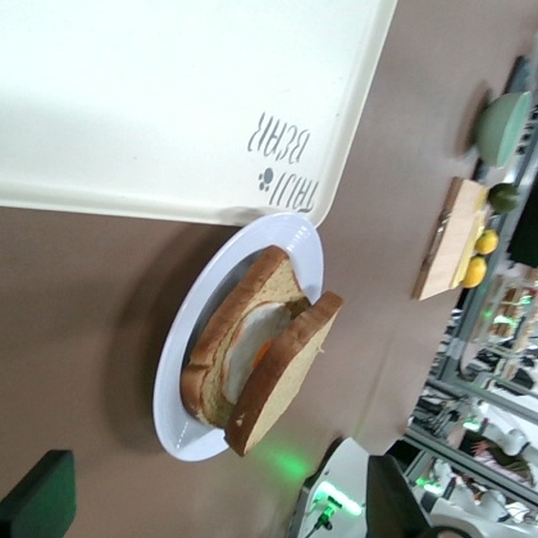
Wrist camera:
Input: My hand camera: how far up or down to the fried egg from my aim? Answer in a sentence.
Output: That's 1.7 cm up, gripper frame.
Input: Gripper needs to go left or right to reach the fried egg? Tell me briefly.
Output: right
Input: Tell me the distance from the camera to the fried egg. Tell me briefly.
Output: About 39.4 cm.
